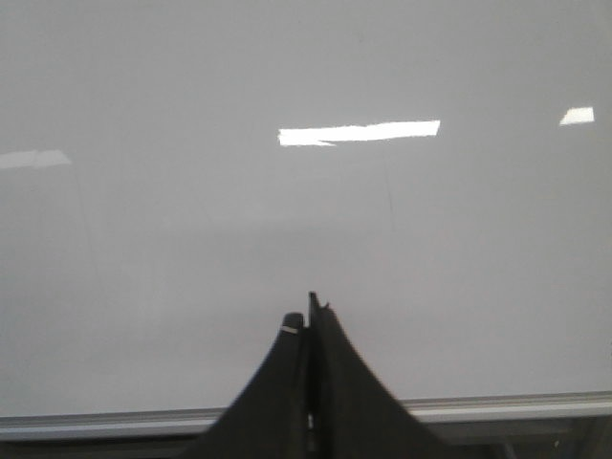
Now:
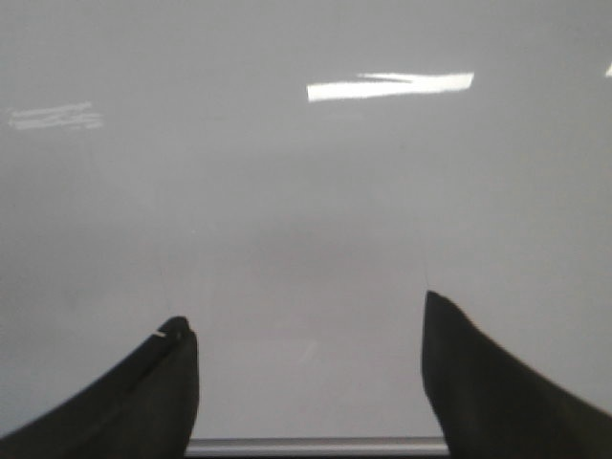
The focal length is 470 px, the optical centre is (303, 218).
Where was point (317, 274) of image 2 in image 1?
[266, 193]
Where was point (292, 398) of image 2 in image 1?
[235, 350]
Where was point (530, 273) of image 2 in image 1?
[504, 190]
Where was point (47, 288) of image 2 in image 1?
out of view
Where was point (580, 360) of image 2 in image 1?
[565, 296]
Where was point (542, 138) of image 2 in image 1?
[511, 32]
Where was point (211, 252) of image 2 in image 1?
[142, 167]
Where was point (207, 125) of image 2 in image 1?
[141, 15]
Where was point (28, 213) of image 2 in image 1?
out of view
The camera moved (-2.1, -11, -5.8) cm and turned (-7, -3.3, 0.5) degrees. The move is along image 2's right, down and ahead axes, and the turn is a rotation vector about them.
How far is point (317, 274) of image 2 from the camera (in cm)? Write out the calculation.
Same point in image 1: (266, 193)
Lens distortion: small
With the camera's turn undone = (266, 193) rotated by (7, 3.3, -0.5) degrees = (292, 135)
Shift in y = 135 − 274 = -139 px
Pixels from centre = 135 − 218 = -83 px
Depth = (focal length × move down − pixels from centre × move ahead) ÷ shift = (470 × (-11) − (-83) × (-5.8)) ÷ (-139) = (-5170 − 481.4) ÷ (-139) = -5651.4 ÷ (-139) = 40.7 cm
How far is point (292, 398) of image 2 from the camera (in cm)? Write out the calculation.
Same point in image 1: (235, 350)
Lens distortion: small
With the camera's turn undone = (235, 350) rotated by (7, 3.3, -0.5) degrees = (265, 290)
Shift in y = 290 − 398 = -108 px
Pixels from centre = 290 − 218 = 72 px
Depth = (focal length × move down − pixels from centre × move ahead) ÷ shift = (470 × (-11) − 72 × (-5.8)) ÷ (-108) = (-5170 − (-417.6)) ÷ (-108) = -4752.4 ÷ (-108) = 44.0 cm
